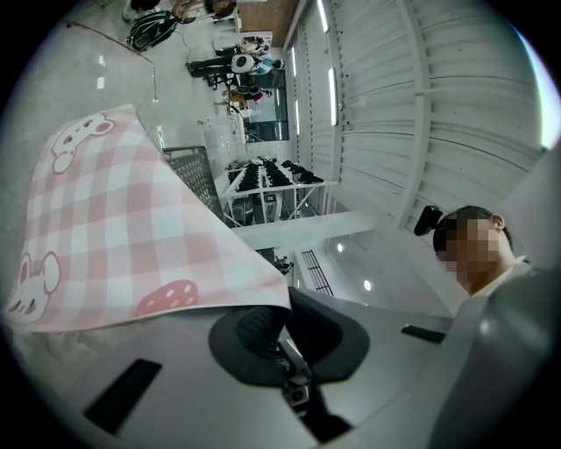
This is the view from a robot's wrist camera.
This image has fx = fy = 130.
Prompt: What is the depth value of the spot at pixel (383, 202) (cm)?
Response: 168.6

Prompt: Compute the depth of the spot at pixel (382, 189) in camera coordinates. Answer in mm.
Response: 1652

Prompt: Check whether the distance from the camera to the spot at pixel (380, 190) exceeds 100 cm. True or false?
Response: true

